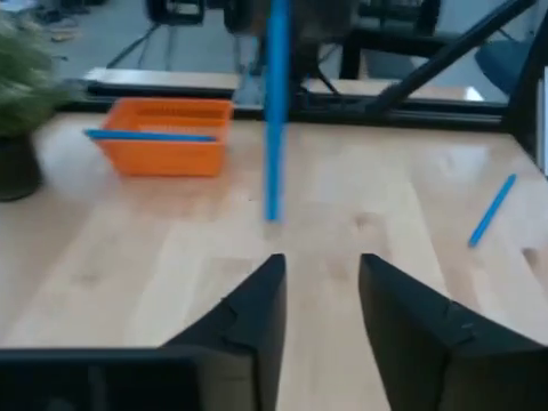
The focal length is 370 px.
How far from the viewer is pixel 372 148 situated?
529 millimetres

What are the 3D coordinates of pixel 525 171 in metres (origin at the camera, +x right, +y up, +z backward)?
(0.345, 0.046, -0.487)

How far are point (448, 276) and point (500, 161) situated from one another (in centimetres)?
25.0

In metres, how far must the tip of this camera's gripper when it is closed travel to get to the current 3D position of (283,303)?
0.02

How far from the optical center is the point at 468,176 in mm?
478

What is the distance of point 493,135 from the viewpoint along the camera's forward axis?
559 mm

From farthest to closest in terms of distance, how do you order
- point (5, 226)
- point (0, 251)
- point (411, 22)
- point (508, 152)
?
point (411, 22), point (508, 152), point (5, 226), point (0, 251)

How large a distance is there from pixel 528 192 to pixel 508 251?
0.13 metres

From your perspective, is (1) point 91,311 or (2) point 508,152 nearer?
(1) point 91,311

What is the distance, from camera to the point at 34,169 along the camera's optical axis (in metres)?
0.44

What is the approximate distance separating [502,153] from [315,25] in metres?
0.43

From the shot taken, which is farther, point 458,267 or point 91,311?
point 458,267

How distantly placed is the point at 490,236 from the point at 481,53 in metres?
1.81

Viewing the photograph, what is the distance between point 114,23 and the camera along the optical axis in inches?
147.74

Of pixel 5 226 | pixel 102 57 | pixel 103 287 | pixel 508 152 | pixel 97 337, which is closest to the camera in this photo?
pixel 97 337

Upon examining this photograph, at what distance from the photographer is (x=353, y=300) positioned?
333 mm

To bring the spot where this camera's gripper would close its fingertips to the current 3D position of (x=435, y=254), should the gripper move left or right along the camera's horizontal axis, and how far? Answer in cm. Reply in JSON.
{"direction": "right", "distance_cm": 15.2}

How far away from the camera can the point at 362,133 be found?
56.3cm

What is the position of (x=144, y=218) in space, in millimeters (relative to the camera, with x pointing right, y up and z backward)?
(-144, -15, -419)

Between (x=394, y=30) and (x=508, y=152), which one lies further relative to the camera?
(x=394, y=30)

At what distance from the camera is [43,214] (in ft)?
1.39

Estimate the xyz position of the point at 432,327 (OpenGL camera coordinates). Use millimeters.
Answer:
(28, -21, -63)

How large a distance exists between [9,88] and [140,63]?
3.01 metres

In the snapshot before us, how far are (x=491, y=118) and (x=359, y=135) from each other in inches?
8.56

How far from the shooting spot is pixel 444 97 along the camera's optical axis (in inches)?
25.29

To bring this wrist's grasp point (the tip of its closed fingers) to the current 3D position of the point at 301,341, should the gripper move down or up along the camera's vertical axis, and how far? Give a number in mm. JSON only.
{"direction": "down", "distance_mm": 93}

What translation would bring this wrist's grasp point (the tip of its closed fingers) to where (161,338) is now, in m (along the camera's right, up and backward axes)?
(-0.108, -0.090, -0.199)
